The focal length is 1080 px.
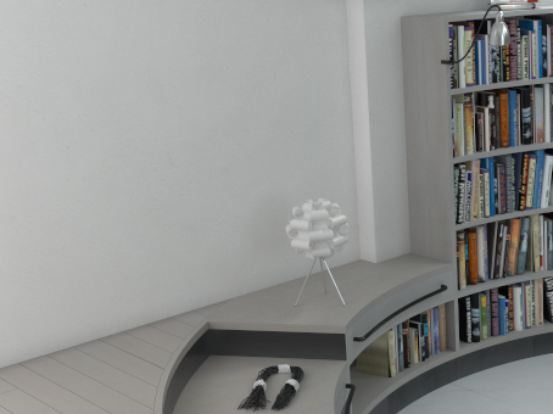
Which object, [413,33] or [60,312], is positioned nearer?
[60,312]

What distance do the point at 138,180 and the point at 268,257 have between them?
913 mm

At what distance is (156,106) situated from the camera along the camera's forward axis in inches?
205

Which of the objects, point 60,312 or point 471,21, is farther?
point 471,21

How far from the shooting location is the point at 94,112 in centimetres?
502

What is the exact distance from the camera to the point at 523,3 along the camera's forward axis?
5.95 m

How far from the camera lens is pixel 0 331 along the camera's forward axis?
4895 millimetres

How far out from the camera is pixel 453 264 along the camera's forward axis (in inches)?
235

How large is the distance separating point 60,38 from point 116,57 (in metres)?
0.29

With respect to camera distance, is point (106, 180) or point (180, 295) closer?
point (106, 180)

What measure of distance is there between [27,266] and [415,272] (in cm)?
208

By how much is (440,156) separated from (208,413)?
80.6 inches

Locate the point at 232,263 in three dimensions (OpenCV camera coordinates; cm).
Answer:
(-22, 29, 562)

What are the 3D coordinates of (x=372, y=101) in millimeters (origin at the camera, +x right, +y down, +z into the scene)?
(525, -578, 5889)

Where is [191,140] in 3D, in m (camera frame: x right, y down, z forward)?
(-0.41, -0.33, 5.36)

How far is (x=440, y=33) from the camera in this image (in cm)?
571

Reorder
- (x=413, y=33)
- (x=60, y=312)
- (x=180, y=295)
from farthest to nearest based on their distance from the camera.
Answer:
(x=413, y=33) > (x=180, y=295) > (x=60, y=312)

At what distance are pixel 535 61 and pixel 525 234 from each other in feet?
3.32

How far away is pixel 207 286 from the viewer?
5545mm

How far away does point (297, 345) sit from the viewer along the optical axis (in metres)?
5.20

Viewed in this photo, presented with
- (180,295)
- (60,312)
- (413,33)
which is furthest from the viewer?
(413,33)

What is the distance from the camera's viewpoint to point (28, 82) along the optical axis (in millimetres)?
4805

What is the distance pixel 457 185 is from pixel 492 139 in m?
0.36
